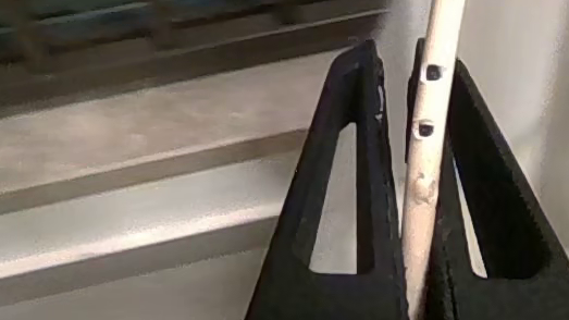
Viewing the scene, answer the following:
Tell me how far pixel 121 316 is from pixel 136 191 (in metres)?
0.196

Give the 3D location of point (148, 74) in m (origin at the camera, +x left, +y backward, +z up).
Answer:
(0.142, -0.746, 0.091)

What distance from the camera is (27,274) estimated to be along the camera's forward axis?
0.911 meters

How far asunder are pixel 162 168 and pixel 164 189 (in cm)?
11.1

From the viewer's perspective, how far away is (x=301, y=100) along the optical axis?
0.749 meters

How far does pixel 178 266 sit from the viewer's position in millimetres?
962

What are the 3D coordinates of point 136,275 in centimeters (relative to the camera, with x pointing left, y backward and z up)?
(19.3, -96.1, -14.9)

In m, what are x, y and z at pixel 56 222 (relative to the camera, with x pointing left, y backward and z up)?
(0.266, -0.854, -0.071)

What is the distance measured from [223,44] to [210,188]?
0.204 meters

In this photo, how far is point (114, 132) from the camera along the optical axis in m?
0.745

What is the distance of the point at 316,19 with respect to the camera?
2.401 ft

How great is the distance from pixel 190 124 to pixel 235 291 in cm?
28.9

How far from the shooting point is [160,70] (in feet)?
2.438

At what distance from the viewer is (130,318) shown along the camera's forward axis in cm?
93.5

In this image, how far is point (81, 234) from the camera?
0.885 metres

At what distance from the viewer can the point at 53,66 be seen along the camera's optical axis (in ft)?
2.382
